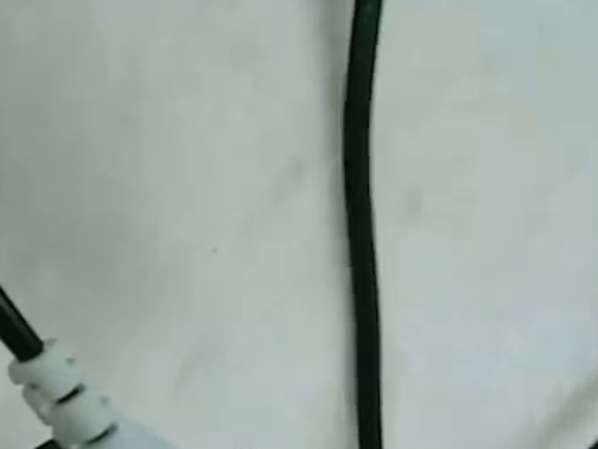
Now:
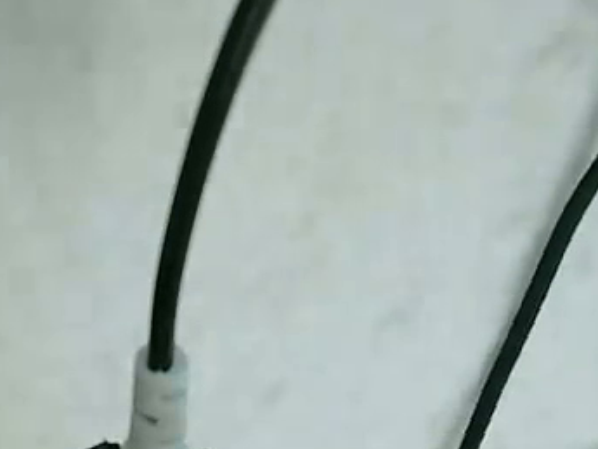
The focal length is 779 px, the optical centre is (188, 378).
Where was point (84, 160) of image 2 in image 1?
out of view
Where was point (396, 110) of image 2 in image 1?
[63, 137]
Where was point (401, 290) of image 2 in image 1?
[185, 343]
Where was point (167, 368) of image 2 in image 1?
moved
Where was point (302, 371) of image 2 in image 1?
out of view
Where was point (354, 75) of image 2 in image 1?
out of view
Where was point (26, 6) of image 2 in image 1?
out of view
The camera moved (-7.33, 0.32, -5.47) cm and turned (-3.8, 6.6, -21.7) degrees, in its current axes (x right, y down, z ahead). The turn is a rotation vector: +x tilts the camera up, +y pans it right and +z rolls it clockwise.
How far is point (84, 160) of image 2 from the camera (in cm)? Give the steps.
In image 1: out of view, so can't triangulate
Depth by eye: about 20.1 cm
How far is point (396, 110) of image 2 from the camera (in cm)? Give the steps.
In image 1: (63, 137)
Lens distortion: small
Corrected for the turn = (63, 137) rotated by (3.8, -6.6, 21.7) degrees = (80, 27)
Parallax in x = 80 - 396 = -316 px
Pixels from centre = 80 - 188 = -108 px
Depth = (focal length * move right - pixels from centre * move ahead) / parallax = (779 * (-7.33) - (-108) * (-5.47)) / (-316) = (-5710.07 - 590.76) / (-316) = -6300.83 / (-316) = 19.9 cm
